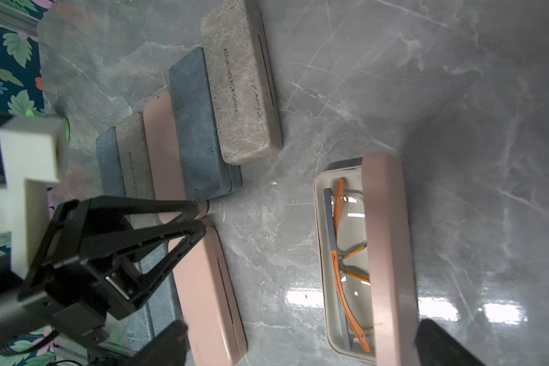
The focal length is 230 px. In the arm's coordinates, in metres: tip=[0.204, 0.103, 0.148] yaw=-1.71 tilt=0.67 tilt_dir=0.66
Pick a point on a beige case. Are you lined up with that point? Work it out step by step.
Beige case: pixel (384, 304)
Where the gripper would land, going straight down: (369, 258)
Error right in the image ≈ 0.025 m
Error up in the image ≈ -0.006 m
Image right, in the arm's axes = (cos(yaw), sin(yaw)) = (cos(-1.71), sin(-1.71)) = (-0.139, -0.990)
Image up, in the arm's axes = (-sin(yaw), cos(yaw)) = (0.990, -0.139)
Move = error right · image right + error up · image up = 0.025 · (-0.139, -0.990) + (-0.006) · (0.990, -0.139) = (-0.009, -0.024) m
Target = tip + move = (0.204, 0.103) + (-0.009, -0.024) = (0.195, 0.079) m
Distance to move = √((-0.009)² + (-0.024)²) = 0.026 m
Lined up (within 0.02 m)? 0.026 ≥ 0.02, so no
